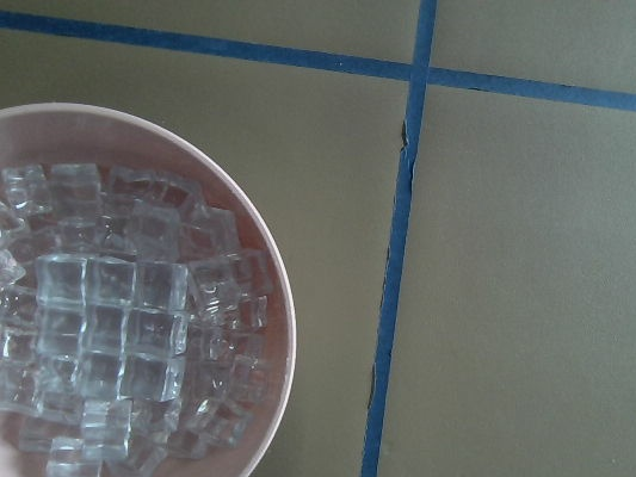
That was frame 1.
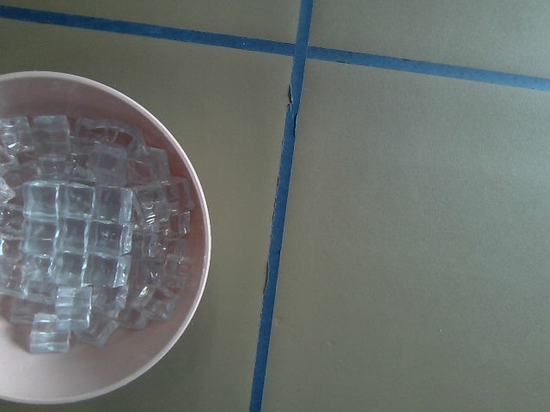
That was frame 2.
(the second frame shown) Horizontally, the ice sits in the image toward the left.
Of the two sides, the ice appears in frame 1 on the left.
